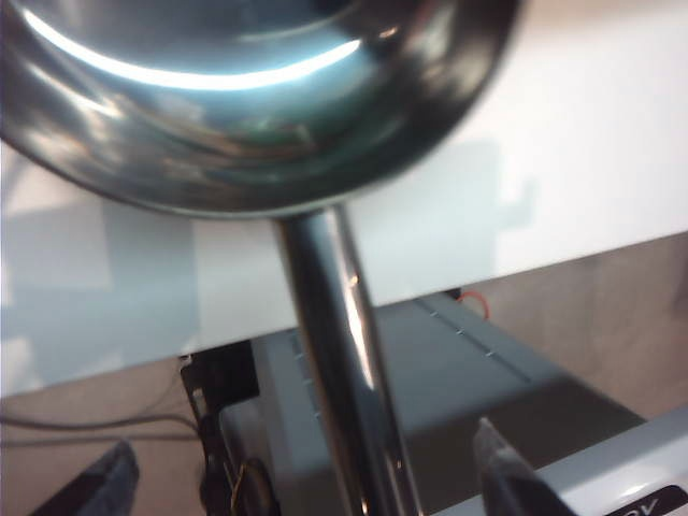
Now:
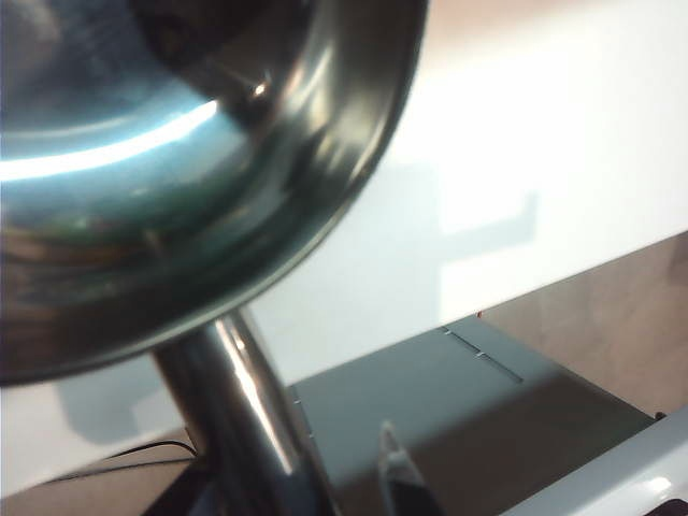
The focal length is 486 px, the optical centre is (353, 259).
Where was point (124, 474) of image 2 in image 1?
hidden
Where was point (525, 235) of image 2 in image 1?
[569, 208]
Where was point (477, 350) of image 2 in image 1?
[486, 350]
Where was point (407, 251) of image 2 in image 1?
[471, 205]
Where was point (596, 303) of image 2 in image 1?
[598, 330]
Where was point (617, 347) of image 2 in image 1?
[615, 376]
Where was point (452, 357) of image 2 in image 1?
[463, 353]
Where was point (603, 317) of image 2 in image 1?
[604, 344]
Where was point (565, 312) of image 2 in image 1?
[568, 335]
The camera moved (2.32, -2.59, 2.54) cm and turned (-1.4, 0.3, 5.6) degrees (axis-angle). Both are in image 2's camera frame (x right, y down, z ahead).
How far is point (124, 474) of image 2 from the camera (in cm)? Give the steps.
Same point in image 1: hidden, so can't triangulate
Depth: about 90.6 cm
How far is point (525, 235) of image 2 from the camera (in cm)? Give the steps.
Same point in image 1: (569, 208)
Lens distortion: small
With the camera's turn undone = (569, 208) rotated by (1.4, -0.3, -5.6) degrees = (560, 175)
Shift in y = 175 - 235 = -60 px
Pixels from centre = 175 - 259 = -84 px
Depth = (focal length * move down - pixels from centre * move ahead) / shift = (486 * (-2.59) - (-84) * 2.54) / (-60) = (-1258.74 - (-213.36)) / (-60) = -1045.38 / (-60) = 17.4 cm
